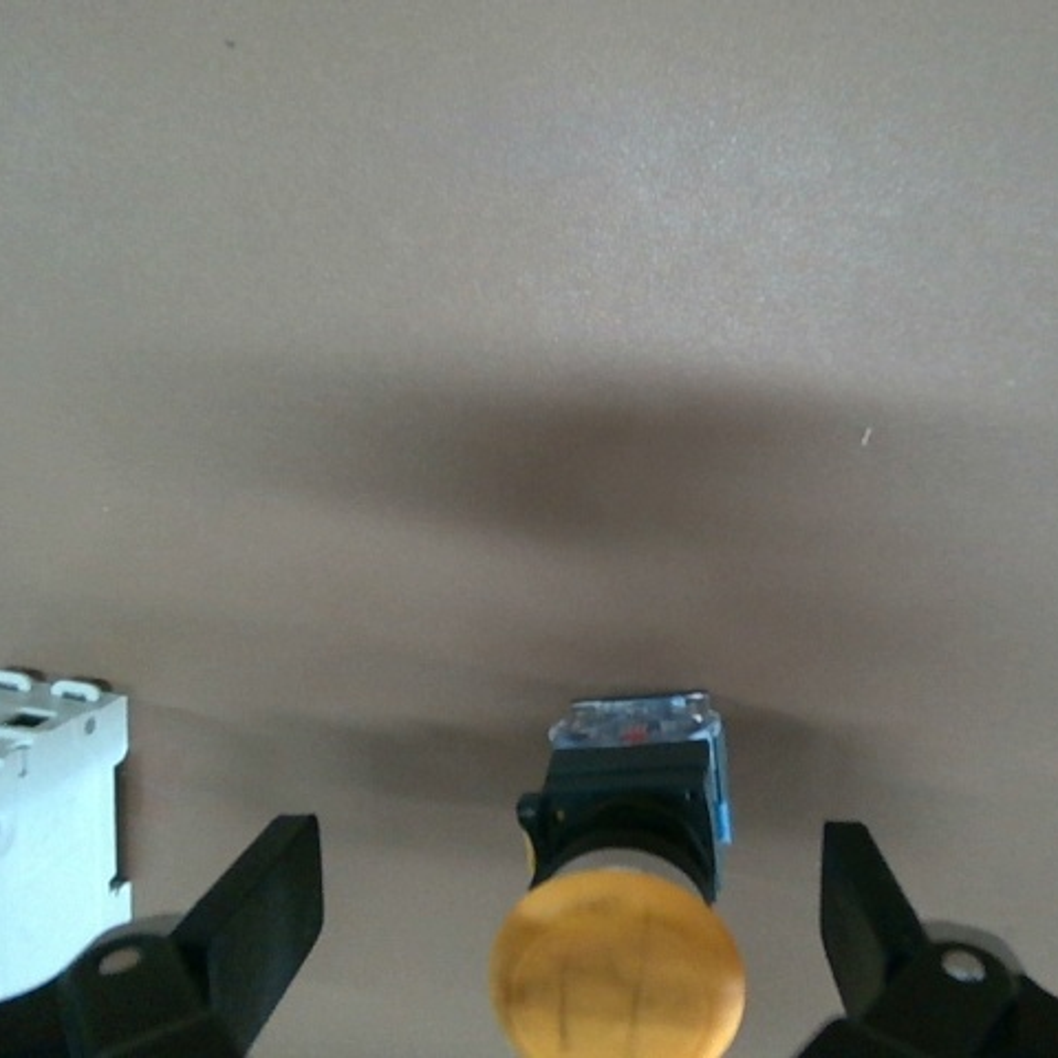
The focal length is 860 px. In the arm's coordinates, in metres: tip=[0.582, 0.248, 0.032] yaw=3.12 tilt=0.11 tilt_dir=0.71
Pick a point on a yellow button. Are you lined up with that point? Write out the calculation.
Yellow button: pixel (616, 964)
Spot straight below the gripper: (579, 842)
Error right in the image ~ 0.011 m
Error up in the image ~ 0.005 m, after correcting for the viewing angle (in raw pixels, the point is below the landing spot)
Image right, in the arm's axes = (cos(yaw), sin(yaw)) = (cos(3.12), sin(3.12)) = (-1.000, 0.022)
Image up, in the arm's axes = (-sin(yaw), cos(yaw)) = (-0.022, -1.000)
Move = error right * image right + error up * image up = 0.011 * (-1.000, 0.022) + 0.005 * (-0.022, -1.000) = (-0.011, -0.005) m
Target = tip + move = (0.582, 0.248) + (-0.011, -0.005) = (0.571, 0.243) m
Distance to move = sqrt((-0.011)**2 + (-0.005)**2) = 0.012 m
Lined up (within 0.02 m)? 0.012 < 0.02, so yes
